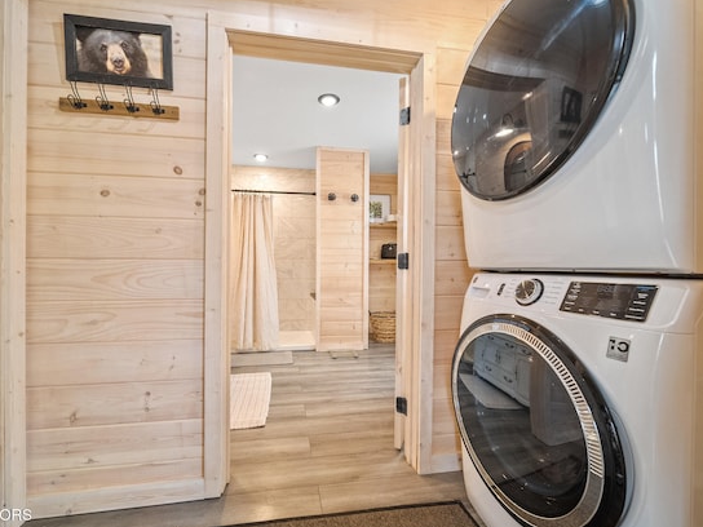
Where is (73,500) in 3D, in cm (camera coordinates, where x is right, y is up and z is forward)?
(-106, -90, 106)

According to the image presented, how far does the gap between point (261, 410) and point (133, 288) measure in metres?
1.20

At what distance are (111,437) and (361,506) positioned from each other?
3.33ft

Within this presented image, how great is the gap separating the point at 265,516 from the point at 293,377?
139 centimetres

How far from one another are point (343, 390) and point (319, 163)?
228cm

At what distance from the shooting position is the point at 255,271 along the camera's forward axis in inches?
129

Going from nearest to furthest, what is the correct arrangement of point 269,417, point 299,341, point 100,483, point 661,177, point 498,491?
point 661,177 → point 498,491 → point 100,483 → point 269,417 → point 299,341

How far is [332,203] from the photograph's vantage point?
10.9 feet

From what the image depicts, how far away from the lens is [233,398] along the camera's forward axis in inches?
81.3

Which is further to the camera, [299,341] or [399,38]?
[299,341]

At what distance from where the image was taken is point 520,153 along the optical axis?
0.86 m

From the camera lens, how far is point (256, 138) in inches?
115

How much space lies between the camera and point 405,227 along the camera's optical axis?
153 cm

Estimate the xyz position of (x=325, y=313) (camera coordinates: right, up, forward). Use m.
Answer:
(-0.31, -0.54, 3.28)

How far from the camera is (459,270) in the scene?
1453 mm

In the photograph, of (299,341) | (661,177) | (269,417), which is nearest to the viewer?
(661,177)

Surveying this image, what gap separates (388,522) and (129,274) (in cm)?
136

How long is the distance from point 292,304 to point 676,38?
366 centimetres

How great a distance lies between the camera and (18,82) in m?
0.98

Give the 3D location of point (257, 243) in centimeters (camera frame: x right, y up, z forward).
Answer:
(-105, 22, 326)

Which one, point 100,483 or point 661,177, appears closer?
point 661,177

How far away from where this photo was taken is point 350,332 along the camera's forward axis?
3.31 m

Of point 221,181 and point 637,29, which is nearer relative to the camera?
point 637,29
